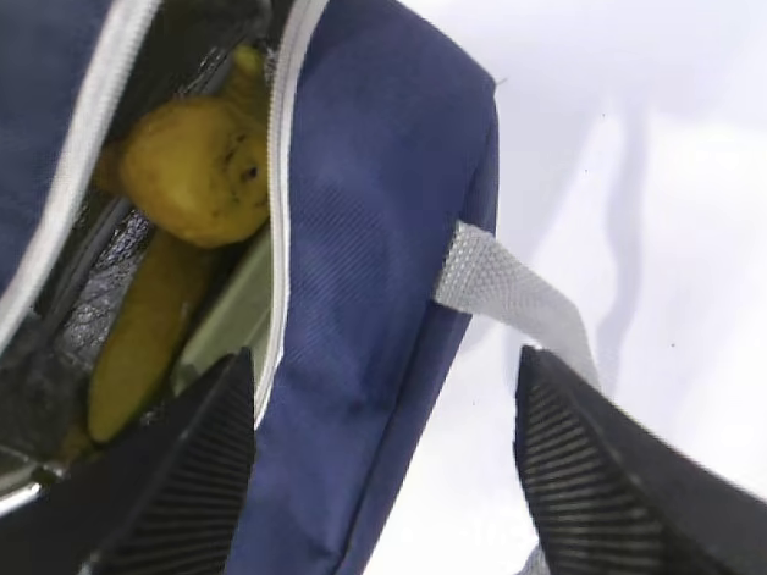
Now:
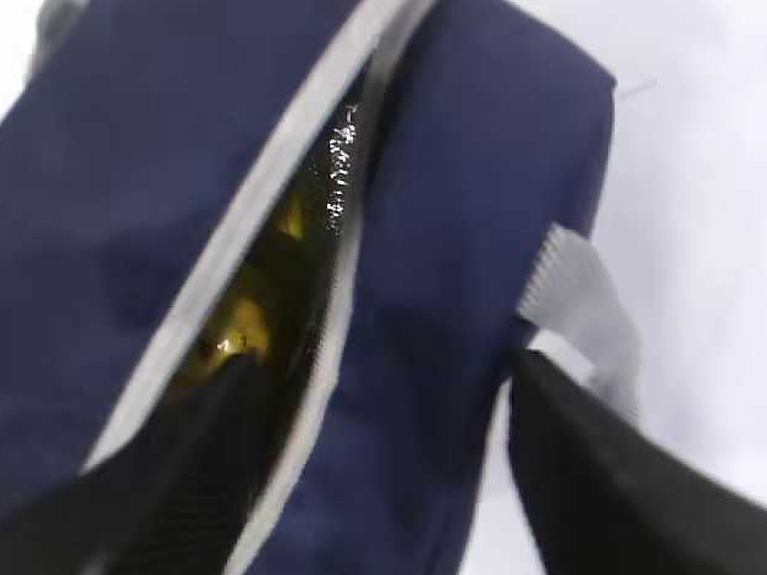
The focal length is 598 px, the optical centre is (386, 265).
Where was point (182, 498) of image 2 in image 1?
on the gripper
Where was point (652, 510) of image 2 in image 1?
on the gripper
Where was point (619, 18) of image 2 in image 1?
out of view
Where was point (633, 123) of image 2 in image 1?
out of view
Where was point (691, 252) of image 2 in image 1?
out of view
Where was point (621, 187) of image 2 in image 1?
out of view
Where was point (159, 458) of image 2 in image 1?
on the gripper
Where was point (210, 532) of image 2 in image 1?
on the gripper
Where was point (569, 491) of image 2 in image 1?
on the gripper
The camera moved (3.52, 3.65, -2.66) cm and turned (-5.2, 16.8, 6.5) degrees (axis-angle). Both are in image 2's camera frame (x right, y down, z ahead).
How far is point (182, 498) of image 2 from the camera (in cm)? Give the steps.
Match in image 1: it moves with the camera, so can't triangulate
Estimated depth ≈ 7.8 cm
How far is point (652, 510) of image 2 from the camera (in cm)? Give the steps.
Match in image 1: it moves with the camera, so can't triangulate
Estimated depth ≈ 6.8 cm
